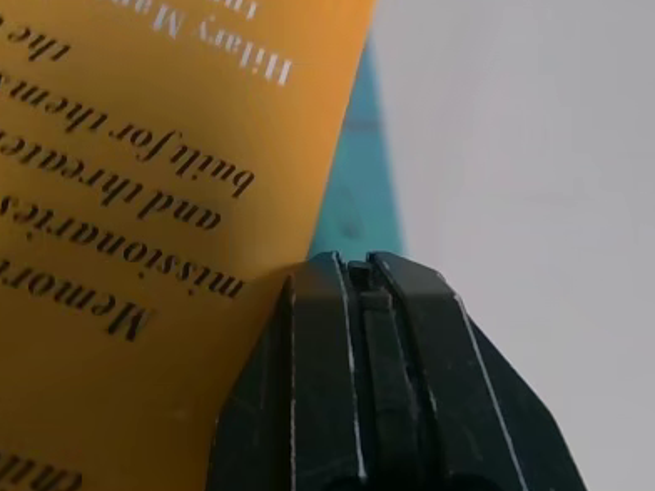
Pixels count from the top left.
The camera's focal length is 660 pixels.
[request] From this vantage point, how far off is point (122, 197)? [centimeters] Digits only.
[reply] 8.9
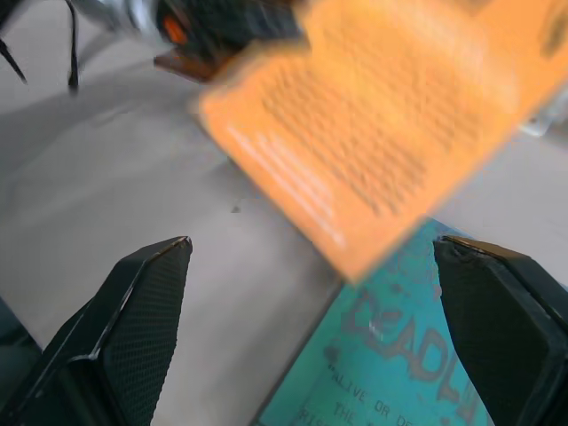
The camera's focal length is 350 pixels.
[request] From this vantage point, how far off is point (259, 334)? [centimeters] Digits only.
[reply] 25.7
